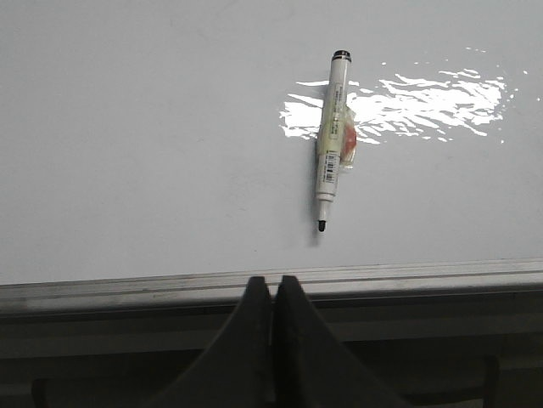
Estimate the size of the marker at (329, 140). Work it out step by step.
Actual span ≈ 13.5 cm
Opposite edges: (319, 230), (340, 50)
Apparent span = √((340 − 319)² + (230 − 50)²) = 181 px
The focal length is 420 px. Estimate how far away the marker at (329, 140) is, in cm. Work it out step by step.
Distance from the camera = focal length × actual span / apparent span = 420 × 13.5 / 181 = 31.3 cm
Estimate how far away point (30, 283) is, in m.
0.29
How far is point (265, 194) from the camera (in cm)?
31.5
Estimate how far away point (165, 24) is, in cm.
35.8
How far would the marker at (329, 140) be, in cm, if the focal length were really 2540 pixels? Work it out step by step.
Distance from the camera = focal length × actual span / apparent span = 2540 × 13.5 / 181 = 189.4 cm
